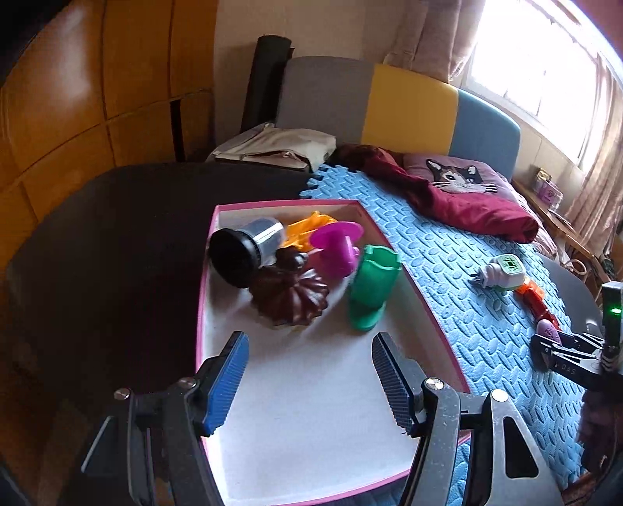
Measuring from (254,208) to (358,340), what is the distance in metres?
0.194

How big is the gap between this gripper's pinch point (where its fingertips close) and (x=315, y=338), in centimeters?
6.6

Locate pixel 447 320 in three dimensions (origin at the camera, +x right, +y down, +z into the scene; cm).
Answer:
(14.8, 5.2, 22.1)

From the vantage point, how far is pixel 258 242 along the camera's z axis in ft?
0.676

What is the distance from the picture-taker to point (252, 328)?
193mm

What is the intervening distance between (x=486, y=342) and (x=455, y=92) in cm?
101.6

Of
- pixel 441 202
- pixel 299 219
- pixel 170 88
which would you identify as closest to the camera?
pixel 299 219

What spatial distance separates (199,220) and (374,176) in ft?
1.153

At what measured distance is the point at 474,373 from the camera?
17.7 cm

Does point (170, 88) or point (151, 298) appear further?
point (170, 88)

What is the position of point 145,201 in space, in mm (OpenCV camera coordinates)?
(-310, -133, 363)

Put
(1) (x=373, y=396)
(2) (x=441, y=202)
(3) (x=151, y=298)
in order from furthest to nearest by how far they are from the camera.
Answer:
(2) (x=441, y=202) → (3) (x=151, y=298) → (1) (x=373, y=396)

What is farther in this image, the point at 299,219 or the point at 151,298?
the point at 299,219

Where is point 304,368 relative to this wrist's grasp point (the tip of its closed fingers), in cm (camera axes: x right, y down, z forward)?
(-0.3, 3.9, 4.3)

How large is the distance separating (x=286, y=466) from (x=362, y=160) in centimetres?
67.0

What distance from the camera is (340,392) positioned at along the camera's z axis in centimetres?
16.2

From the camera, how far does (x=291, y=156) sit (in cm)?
53.3

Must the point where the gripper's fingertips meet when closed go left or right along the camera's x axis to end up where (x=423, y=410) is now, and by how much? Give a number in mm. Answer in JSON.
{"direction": "right", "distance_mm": 36}

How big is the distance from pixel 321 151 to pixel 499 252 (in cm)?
52.0

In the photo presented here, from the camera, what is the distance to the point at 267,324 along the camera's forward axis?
0.647ft

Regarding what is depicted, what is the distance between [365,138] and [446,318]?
0.863 m

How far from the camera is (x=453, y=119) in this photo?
0.700 meters

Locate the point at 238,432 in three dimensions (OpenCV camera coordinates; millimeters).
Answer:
(-49, 111, 132)

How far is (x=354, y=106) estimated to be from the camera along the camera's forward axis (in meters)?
0.781

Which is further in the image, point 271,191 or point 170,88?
point 170,88

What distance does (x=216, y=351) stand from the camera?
0.174 m

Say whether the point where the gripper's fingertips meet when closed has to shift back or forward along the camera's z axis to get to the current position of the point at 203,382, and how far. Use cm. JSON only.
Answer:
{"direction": "back", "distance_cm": 5.8}
